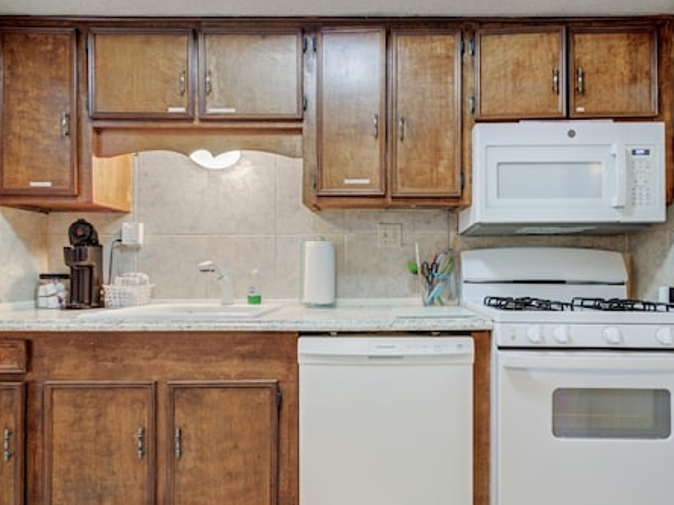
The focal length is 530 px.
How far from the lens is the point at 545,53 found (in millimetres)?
2150

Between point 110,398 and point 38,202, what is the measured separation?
96 cm

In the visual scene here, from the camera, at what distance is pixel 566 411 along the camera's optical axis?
5.63ft

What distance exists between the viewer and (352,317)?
189 centimetres

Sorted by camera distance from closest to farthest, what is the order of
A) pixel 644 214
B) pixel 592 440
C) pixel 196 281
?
pixel 592 440 < pixel 644 214 < pixel 196 281

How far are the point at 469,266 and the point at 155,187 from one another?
5.01ft

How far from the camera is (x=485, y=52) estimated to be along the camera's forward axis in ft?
7.13

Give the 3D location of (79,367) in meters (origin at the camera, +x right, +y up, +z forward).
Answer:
(-0.89, -0.40, 1.91)

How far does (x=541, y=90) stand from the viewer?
215 centimetres

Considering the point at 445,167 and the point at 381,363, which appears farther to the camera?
the point at 445,167

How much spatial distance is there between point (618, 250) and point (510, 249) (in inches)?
20.7

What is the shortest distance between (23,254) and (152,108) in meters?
0.91

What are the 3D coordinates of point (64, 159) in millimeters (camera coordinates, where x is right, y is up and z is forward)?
(-1122, 380, 2286)

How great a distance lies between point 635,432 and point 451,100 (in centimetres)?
141

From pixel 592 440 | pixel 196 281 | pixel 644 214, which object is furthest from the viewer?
pixel 196 281

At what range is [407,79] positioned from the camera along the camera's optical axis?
7.18 feet

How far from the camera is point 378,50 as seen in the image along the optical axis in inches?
86.3

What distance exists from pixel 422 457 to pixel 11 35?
91.6 inches

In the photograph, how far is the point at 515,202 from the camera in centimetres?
208

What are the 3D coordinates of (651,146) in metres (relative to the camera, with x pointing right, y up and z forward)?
(1.24, 0.42, 2.04)

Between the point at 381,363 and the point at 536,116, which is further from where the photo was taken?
the point at 536,116

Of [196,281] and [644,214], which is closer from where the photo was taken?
[644,214]

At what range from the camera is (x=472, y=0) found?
6.73 ft
